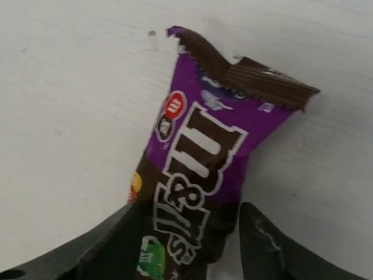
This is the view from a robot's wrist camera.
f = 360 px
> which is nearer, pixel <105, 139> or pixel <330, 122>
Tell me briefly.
Measured from the camera, the closer of pixel <105, 139> and pixel <330, 122> is pixel <330, 122>.
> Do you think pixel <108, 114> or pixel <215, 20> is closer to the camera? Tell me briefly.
Weighing pixel <108, 114> against pixel <215, 20> for camera distance, the nearer is pixel <215, 20>.
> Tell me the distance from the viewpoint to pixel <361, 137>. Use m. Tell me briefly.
The estimated depth of pixel <361, 137> from the camera is 0.130 meters.
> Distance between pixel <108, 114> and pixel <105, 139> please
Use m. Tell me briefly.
distance from pixel <108, 114> to pixel <105, 139> is roughly 0.013 meters
